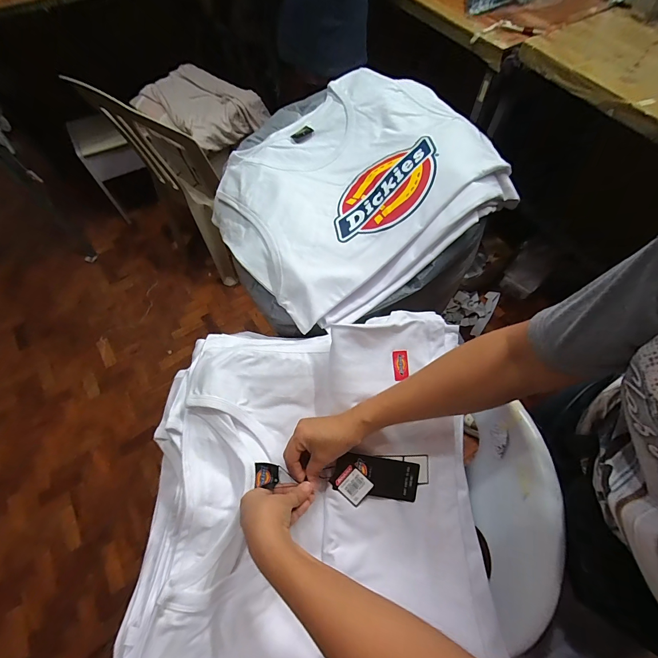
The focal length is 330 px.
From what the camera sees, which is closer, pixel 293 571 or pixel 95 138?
pixel 293 571

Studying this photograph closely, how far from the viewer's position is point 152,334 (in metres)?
1.373

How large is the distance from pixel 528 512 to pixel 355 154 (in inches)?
24.41

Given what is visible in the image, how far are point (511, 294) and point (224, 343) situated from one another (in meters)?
1.338

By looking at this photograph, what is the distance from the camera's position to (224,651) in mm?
338

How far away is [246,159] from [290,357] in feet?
1.364

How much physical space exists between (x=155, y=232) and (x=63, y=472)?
3.678 ft

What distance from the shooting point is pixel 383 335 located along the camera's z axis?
1.481 ft

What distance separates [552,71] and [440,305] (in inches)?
20.02

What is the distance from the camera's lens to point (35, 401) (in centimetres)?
122.7

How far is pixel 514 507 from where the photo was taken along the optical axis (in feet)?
1.359

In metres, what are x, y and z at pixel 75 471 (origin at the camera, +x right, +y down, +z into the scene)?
(-0.867, 0.486, 1.126)

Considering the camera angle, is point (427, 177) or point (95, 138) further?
point (95, 138)

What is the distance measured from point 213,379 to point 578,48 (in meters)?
0.941

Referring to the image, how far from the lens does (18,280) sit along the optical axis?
4.666 ft

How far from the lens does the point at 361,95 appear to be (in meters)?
0.636

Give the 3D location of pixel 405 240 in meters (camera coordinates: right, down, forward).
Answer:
(0.122, -0.142, 0.525)

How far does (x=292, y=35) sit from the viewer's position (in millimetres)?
940

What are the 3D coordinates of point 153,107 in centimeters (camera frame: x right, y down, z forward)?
(-55.8, -70.3, 104.5)

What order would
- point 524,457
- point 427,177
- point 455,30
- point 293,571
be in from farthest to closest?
point 455,30 → point 427,177 → point 524,457 → point 293,571

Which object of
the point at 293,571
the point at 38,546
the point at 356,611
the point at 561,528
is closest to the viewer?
the point at 356,611

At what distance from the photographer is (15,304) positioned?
4.536 ft

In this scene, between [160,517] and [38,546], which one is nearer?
[160,517]
